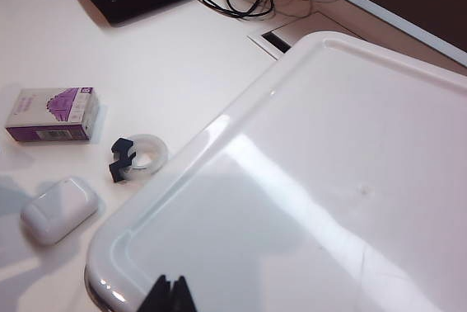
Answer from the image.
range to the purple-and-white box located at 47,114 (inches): 14.2
